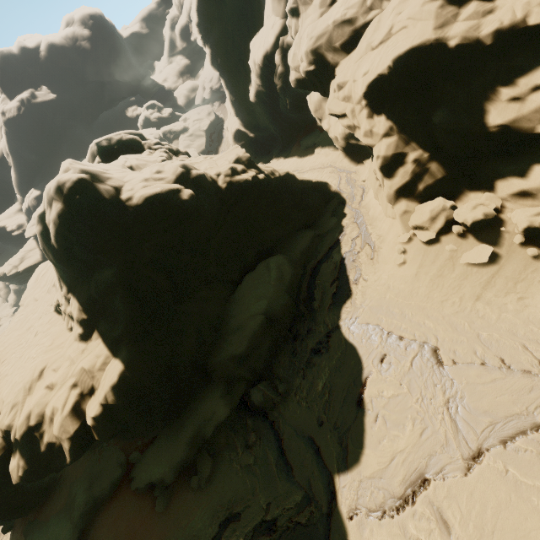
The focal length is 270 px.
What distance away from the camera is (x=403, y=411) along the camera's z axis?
8.73 meters

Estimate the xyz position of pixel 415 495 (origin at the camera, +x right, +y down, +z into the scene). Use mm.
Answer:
(3940, 6110, 7309)

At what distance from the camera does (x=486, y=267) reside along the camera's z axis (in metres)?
9.81

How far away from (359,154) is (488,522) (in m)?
22.5

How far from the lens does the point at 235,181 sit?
570 inches

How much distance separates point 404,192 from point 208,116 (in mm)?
58158

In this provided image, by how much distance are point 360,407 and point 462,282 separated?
593 centimetres

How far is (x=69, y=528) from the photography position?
12.0 meters

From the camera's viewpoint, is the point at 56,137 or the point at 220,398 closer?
the point at 220,398

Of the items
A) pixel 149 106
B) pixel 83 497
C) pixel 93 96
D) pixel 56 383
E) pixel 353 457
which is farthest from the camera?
pixel 93 96

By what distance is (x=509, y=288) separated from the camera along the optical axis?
9219 millimetres

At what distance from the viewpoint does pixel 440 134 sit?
11086 mm

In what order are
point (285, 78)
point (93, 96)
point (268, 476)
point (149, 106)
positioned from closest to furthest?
1. point (268, 476)
2. point (285, 78)
3. point (149, 106)
4. point (93, 96)

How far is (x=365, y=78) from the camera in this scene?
466 inches

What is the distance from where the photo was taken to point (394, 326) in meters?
10.8

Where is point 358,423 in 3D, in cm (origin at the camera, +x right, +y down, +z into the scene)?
(303, 526, 927)

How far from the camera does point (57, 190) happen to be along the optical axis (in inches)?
393

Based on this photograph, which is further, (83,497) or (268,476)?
(83,497)

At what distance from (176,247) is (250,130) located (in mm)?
32305

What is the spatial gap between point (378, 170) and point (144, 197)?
1071 cm

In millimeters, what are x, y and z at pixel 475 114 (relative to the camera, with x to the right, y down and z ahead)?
(7758, -5878, 10195)

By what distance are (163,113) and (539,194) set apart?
70.3 metres
